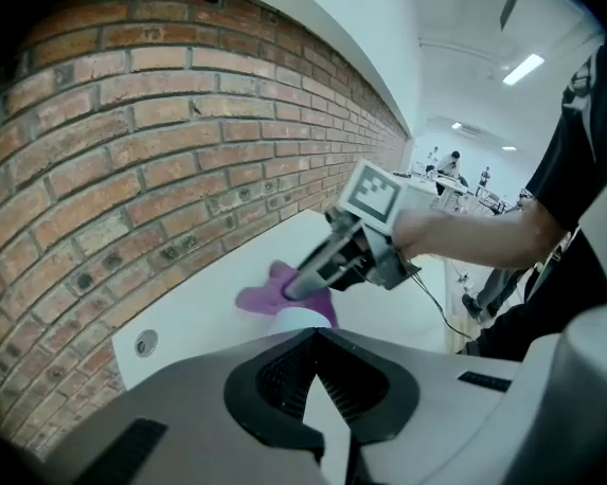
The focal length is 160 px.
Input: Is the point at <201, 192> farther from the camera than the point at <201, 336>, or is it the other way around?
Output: The point at <201, 192>.
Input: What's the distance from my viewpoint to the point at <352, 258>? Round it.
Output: 18 centimetres.
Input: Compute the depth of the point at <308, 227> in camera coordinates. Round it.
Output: 61 centimetres.
